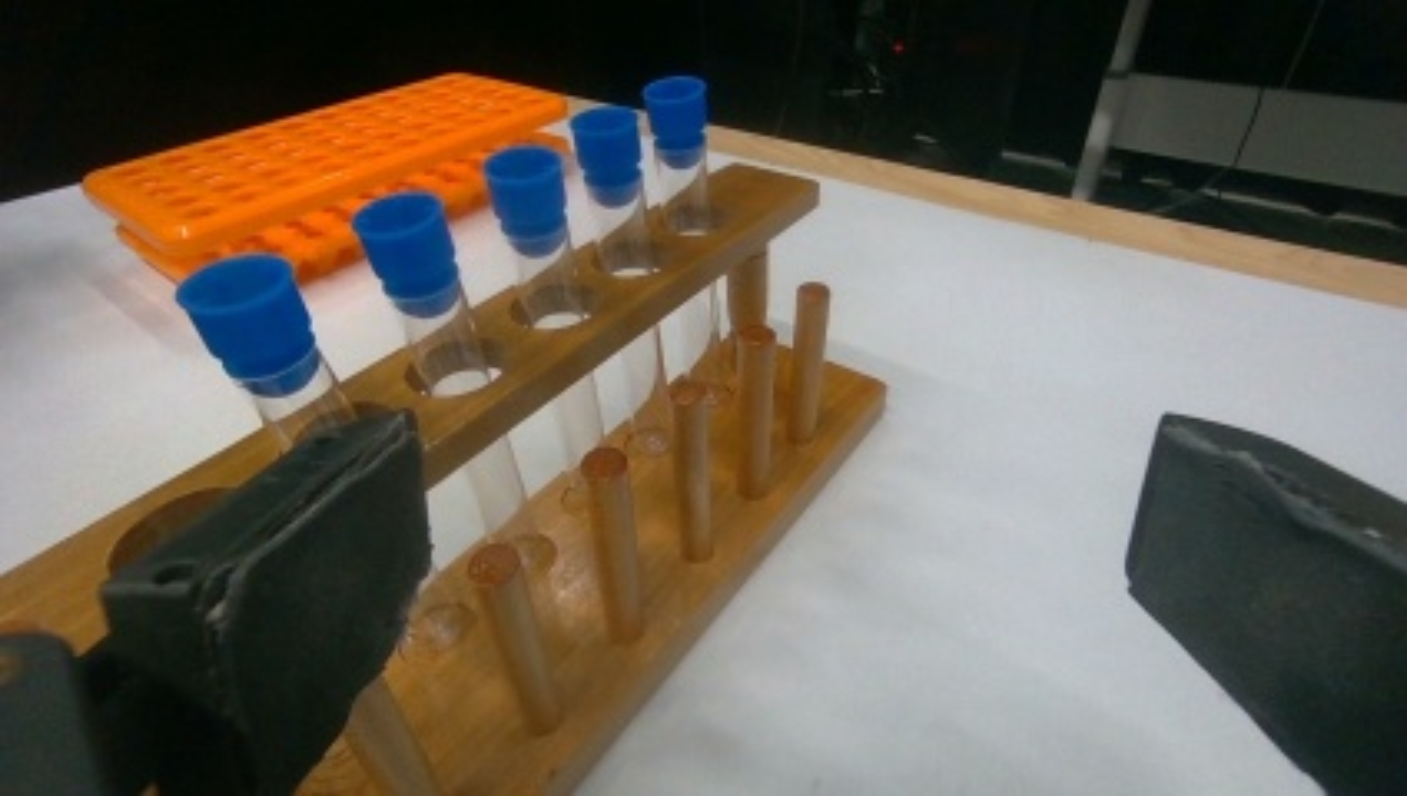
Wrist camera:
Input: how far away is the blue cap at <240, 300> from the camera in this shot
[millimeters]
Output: 114 millimeters
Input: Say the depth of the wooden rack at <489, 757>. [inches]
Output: 6.4 inches
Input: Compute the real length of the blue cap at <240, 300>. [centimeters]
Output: 2.1 centimeters
